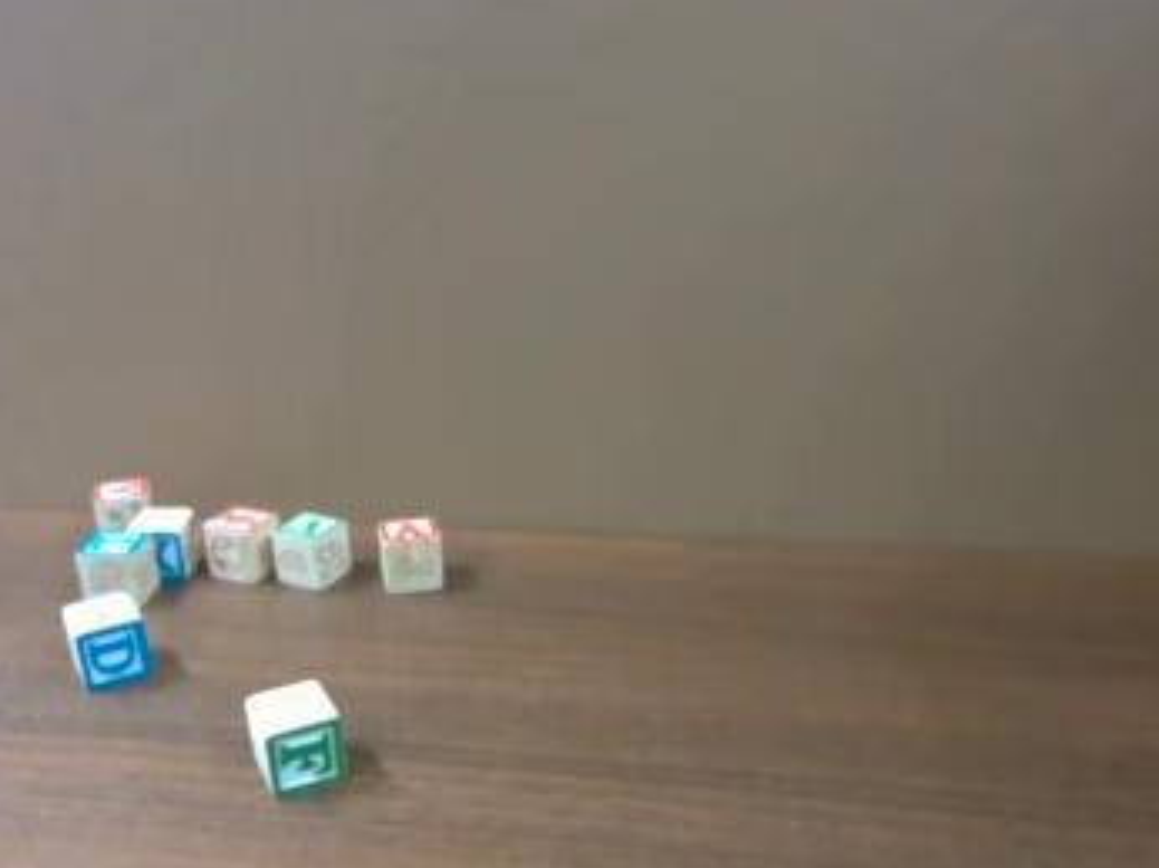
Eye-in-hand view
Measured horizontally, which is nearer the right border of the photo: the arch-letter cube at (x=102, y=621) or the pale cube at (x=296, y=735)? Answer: the pale cube
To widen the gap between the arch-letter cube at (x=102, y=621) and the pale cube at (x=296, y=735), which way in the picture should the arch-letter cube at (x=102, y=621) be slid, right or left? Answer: left
